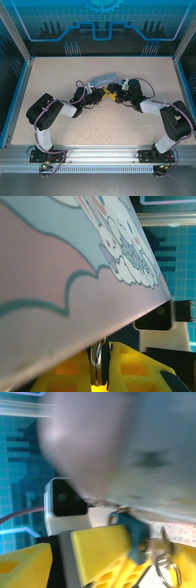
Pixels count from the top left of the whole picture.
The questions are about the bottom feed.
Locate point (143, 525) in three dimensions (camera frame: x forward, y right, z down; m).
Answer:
(0.088, 0.026, 0.020)

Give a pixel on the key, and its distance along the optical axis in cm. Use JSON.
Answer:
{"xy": [159, 546], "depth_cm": 8.1}

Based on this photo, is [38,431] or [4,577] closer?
[4,577]

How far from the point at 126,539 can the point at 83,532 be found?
29 millimetres

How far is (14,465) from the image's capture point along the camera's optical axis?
26.76 inches

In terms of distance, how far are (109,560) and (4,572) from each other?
0.171 feet

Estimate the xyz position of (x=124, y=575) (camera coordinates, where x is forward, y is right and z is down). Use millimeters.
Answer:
(109, 18, 59)

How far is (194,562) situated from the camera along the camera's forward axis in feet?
0.210

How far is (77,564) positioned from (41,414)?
2.434 feet

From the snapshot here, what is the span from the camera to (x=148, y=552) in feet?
0.287

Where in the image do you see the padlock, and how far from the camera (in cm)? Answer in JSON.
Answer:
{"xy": [133, 532], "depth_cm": 9.2}

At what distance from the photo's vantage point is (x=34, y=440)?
2.321ft

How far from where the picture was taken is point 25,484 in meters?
0.690

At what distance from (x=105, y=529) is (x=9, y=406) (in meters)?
0.759

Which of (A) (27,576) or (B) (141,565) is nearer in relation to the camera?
(A) (27,576)

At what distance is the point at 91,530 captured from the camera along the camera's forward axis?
4.03 inches

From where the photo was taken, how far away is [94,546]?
9.8 cm

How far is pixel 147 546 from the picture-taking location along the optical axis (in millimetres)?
87

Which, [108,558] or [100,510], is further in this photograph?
[100,510]
